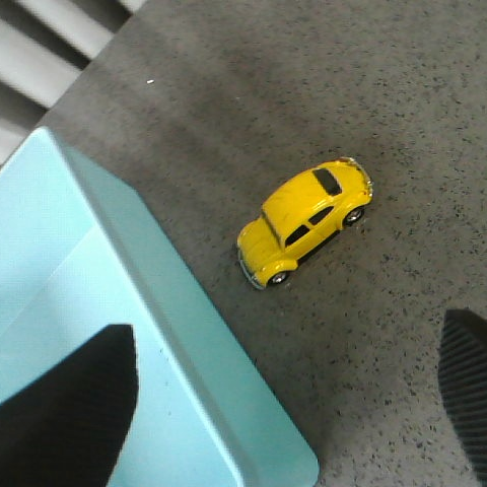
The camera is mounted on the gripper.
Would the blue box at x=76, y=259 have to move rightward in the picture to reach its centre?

yes

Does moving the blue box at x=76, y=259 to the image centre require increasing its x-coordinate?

yes

